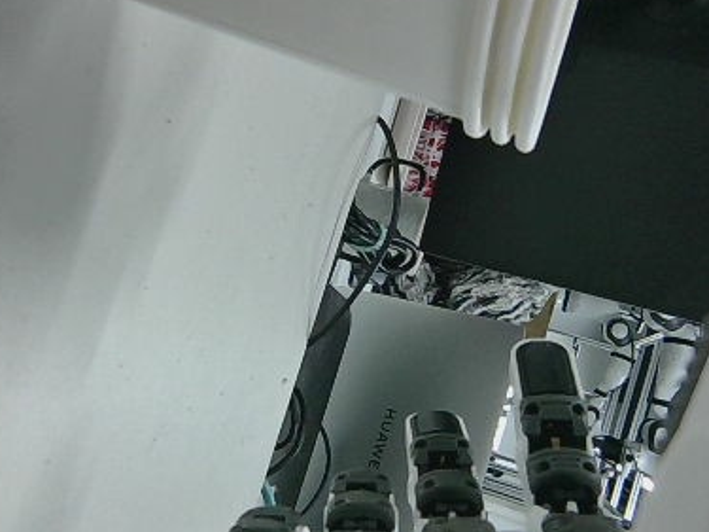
1. How far does point (93, 508) lie from the point of view of this shot? Measure in mm. Just the number.
314
2. Please compare point (241, 461) and point (114, 135) and say which is nearer to the camera.
point (114, 135)
3. From the camera's point of view, which is nearer: point (46, 430) or point (462, 53)?
point (462, 53)
4. How far from the camera would you say point (594, 264) is? Measure in mm. Just the number.
738
5. is point (106, 296) further away than 400mm from cam
Answer yes or no.
No.
6. Can you measure point (462, 53) to point (594, 264)? Measure in mm. Just the number.
601
7. how far between point (241, 461) and point (114, 135)
Measure in mm. Just the number.
278
